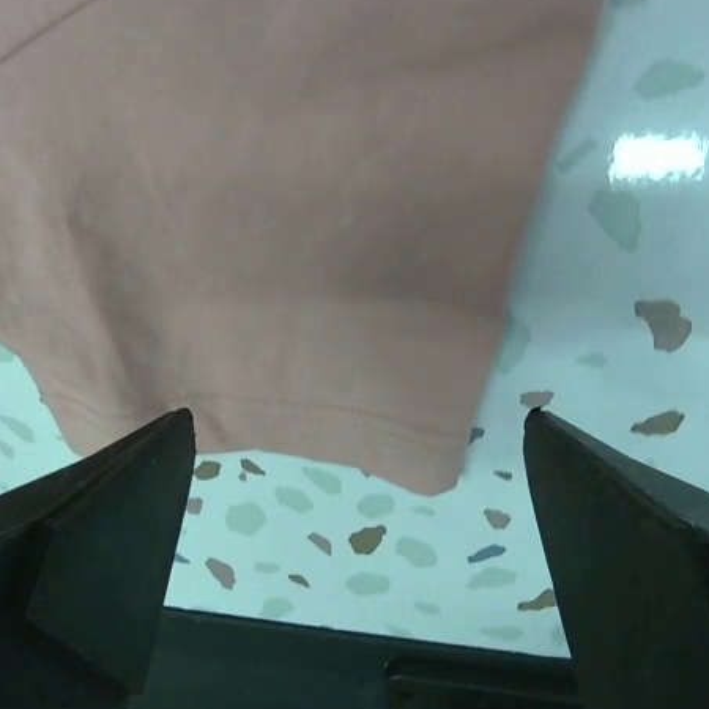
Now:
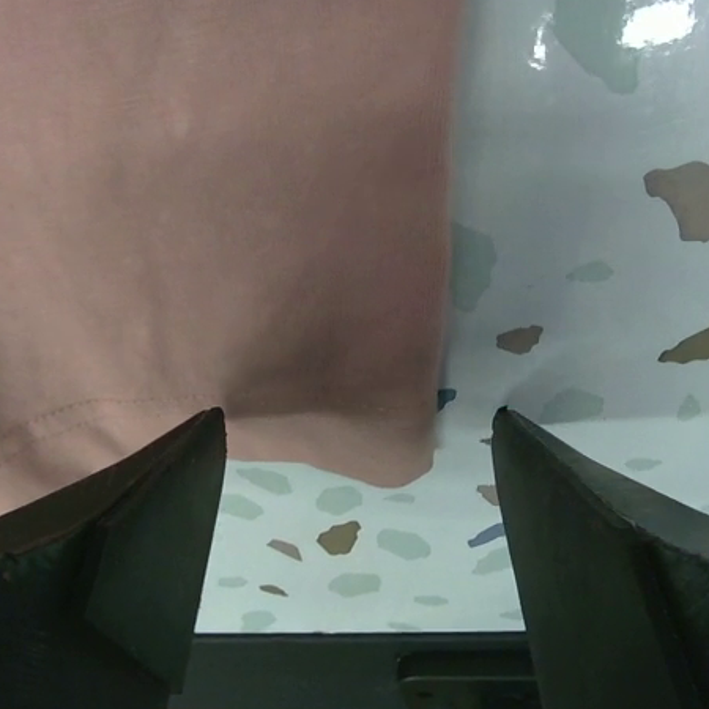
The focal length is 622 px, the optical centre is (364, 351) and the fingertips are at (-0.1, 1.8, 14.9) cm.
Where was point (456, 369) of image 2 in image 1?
[487, 414]
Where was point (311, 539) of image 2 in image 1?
[343, 537]
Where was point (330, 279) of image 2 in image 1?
[416, 331]
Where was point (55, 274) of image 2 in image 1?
[226, 300]
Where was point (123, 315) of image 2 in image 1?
[262, 336]
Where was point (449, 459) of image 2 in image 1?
[469, 483]
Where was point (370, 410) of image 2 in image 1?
[423, 430]
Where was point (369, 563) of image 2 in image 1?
[384, 565]
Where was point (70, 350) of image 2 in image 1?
[215, 354]
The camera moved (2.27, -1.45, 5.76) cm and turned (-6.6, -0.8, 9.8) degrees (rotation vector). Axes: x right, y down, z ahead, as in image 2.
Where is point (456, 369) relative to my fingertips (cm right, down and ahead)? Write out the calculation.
Match in image 1: (487, 414)
Lens distortion: small
With the camera's turn undone = (487, 414) rotated by (6.6, 0.8, -9.8) degrees = (498, 320)
Shift in y = 320 - 369 = -49 px
Pixels from centre = 320 - 351 = -31 px
Depth = (focal length · move down - pixels from centre · move ahead) / shift = (622 · (-1.45) - (-31) · 5.76) / (-49) = (-901.9 - (-178.56)) / (-49) = -723.34 / (-49) = 14.8 cm
Right of the camera = (x - centre x) · depth / focal length = (456 - 364) · 14.8 / 622 = 2.2 cm
Down from the camera = (y - centre y) · depth / focal length = (369 - 351) · 14.8 / 622 = 0.4 cm
From the fingertips = (right, down, depth) - fingertips = (2.2, 0.4, 14.8) - (-0.1, 1.8, 14.9) = (2.3, -1.4, -0.1) cm
Between the fingers? maybe
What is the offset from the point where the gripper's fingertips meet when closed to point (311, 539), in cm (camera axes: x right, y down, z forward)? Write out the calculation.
Match in image 1: (343, 537)
Lens distortion: small
With the camera's turn undone = (343, 537) rotated by (6.6, 0.8, -9.8) degrees = (377, 462)
Shift in y = 462 - 539 = -77 px
Pixels from centre = 462 - 351 = 111 px
Depth = (focal length · move down - pixels from centre · move ahead) / shift = (622 · (-1.45) - 111 · 5.76) / (-77) = (-901.9 - 639.36) / (-77) = -1541.26 / (-77) = 20.0 cm
Right of the camera = (x - centre x) · depth / focal length = (311 - 364) · 20.0 / 622 = -1.7 cm
Down from the camera = (y - centre y) · depth / focal length = (539 - 351) · 20.0 / 622 = 6.0 cm
From the fingertips = (right, down, depth) - fingertips = (-1.7, 6.0, 20.0) - (-0.1, 1.8, 14.9) = (-1.6, 4.2, 5.1) cm
Between the fingers? no
